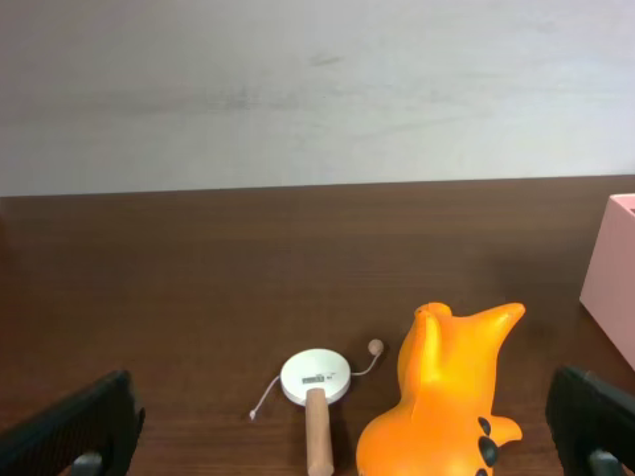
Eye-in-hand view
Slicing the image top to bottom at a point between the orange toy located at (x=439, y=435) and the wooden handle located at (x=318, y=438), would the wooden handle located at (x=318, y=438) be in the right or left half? left
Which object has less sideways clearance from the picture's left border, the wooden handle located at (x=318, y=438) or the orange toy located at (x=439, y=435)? the wooden handle
